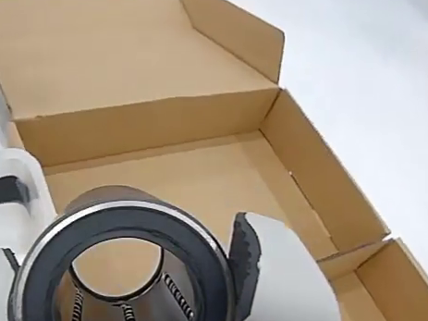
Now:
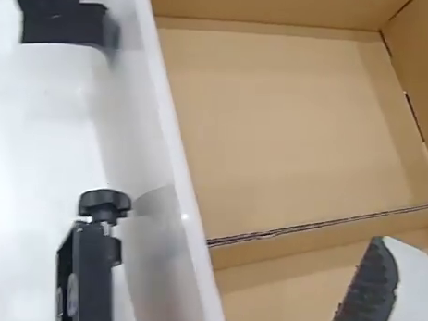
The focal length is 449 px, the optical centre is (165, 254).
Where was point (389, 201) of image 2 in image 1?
hidden
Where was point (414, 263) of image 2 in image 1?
moved
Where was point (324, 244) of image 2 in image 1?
hidden
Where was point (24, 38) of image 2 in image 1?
out of view
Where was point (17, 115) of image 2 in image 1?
out of view
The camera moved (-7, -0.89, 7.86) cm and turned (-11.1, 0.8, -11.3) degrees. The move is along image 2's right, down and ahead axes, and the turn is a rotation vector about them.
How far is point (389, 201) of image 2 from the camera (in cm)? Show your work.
Same point in image 1: hidden, so can't triangulate
Depth by eye ≈ 38.9 cm
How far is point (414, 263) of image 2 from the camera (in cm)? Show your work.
Same point in image 1: it moved, so can't triangulate
Depth by eye ≈ 9.2 cm
